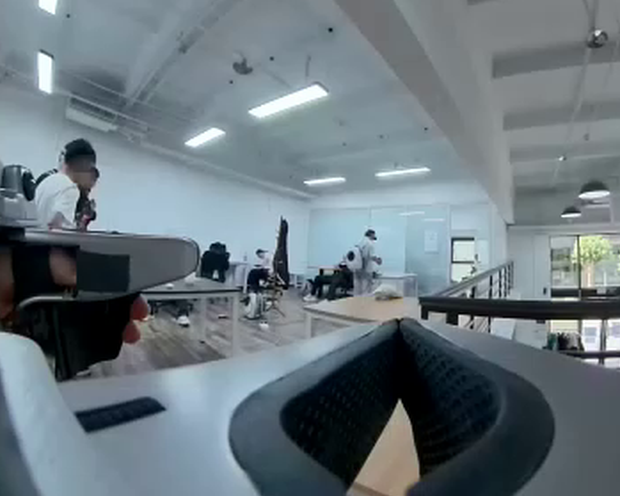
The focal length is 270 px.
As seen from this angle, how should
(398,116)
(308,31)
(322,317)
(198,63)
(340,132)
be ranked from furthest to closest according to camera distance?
(340,132), (398,116), (198,63), (308,31), (322,317)

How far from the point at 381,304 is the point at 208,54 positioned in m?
3.918

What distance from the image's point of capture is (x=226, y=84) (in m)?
4.083

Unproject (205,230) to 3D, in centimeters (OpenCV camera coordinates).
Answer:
(-236.1, -34.5, 626.8)

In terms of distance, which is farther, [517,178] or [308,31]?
[517,178]

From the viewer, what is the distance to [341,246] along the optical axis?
670.8cm

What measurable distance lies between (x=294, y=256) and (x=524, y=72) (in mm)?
6583

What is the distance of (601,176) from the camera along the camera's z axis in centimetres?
354.0

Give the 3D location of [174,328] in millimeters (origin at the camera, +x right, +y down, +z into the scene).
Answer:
(-1869, 1109, 3803)

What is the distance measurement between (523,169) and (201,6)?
265.75 inches

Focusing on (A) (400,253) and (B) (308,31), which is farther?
(A) (400,253)

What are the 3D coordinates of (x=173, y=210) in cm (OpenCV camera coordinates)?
(-293.4, -69.3, 581.2)

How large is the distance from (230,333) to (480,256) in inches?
195.44

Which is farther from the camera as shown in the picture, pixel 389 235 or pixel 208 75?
pixel 389 235

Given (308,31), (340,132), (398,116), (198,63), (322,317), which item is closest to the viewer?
(322,317)

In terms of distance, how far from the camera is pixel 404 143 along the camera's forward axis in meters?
5.342

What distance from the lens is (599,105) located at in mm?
2200

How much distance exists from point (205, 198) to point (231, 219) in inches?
31.20

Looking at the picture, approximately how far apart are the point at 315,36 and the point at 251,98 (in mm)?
2088

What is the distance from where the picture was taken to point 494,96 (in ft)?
9.707

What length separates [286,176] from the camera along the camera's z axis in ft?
23.276

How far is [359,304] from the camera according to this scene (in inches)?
92.20

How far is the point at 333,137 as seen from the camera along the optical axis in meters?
5.760
